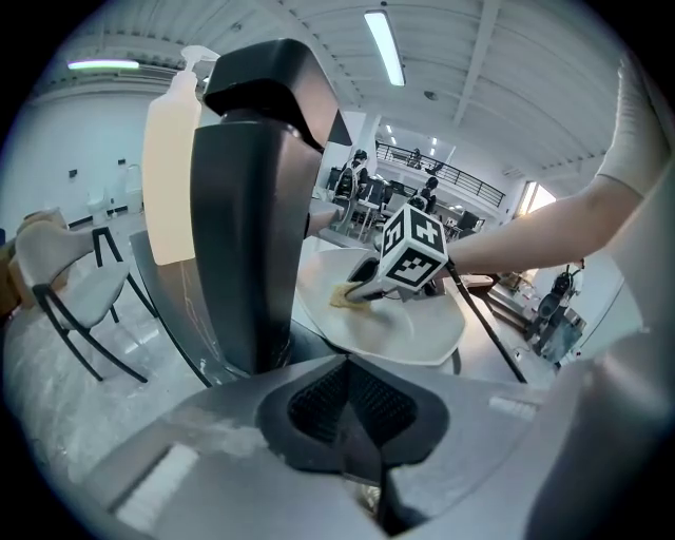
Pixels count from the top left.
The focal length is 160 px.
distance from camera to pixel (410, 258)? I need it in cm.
Pixel (410, 258) sits about 16.6 centimetres away.
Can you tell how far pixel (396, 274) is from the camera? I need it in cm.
Roughly 18.5 centimetres from the viewpoint.
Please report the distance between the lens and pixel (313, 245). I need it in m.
I'd say 0.424 metres.
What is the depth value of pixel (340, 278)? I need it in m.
Roughly 0.358 metres from the viewpoint.
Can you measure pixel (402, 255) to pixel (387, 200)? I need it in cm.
364.0 centimetres or so.
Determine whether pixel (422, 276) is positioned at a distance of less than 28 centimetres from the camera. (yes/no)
Yes
